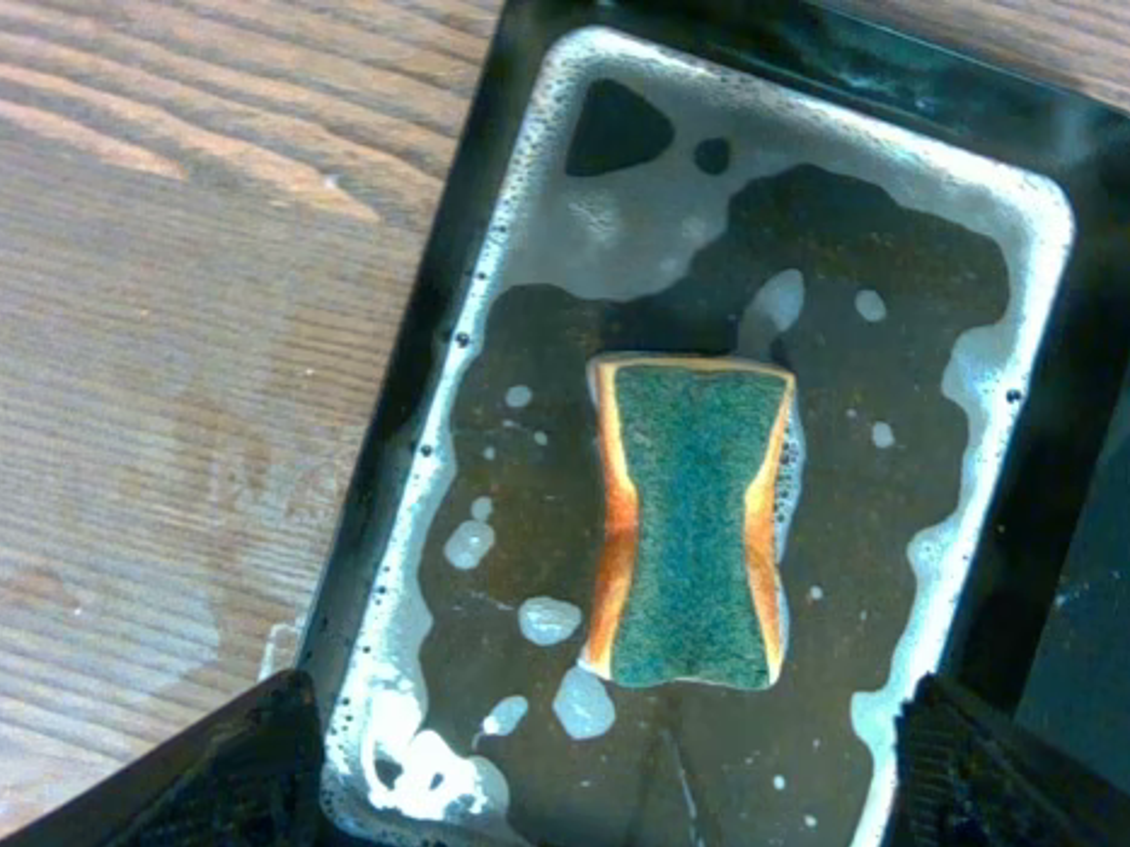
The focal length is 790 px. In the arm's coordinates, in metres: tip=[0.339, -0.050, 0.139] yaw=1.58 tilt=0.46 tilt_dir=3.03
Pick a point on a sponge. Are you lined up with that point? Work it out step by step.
Sponge: pixel (688, 618)
Where the gripper would land: (578, 550)
Gap right in the image ~ 0.030 m
Gap up in the image ~ -0.014 m
Image right, in the arm's axes = (cos(yaw), sin(yaw)) = (cos(1.58), sin(1.58)) = (-0.009, 1.000)
Image up, in the arm's axes = (-sin(yaw), cos(yaw)) = (-1.000, -0.009)
Move = gap right * image right + gap up * image up = 0.030 * (-0.009, 1.000) + (-0.014) * (-1.000, -0.009) = (0.014, 0.030) m
Goal = tip + move = (0.339, -0.050) + (0.014, 0.030) = (0.353, -0.020) m
Length of the move = sqrt(0.014**2 + 0.030**2) = 0.033 m
Lined up (within 0.02 m)? 0.033 >= 0.02, so no
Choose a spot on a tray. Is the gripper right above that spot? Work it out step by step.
Tray: pixel (758, 182)
Where the gripper would land: (578, 550)
Gap right in the image ~ 0.053 m
Gap up in the image ~ 0.113 m
Image right, in the arm's axes = (cos(yaw), sin(yaw)) = (cos(1.58), sin(1.58)) = (-0.009, 1.000)
Image up, in the arm's axes = (-sin(yaw), cos(yaw)) = (-1.000, -0.009)
Move = gap right * image right + gap up * image up = 0.053 * (-0.009, 1.000) + 0.113 * (-1.000, -0.009) = (-0.113, 0.052) m
Goal = tip + move = (0.339, -0.050) + (-0.113, 0.052) = (0.226, 0.002) m
Length of the move = sqrt((-0.113)**2 + 0.052**2) = 0.124 m
Lined up (within 0.02 m)? 0.124 >= 0.02, so no
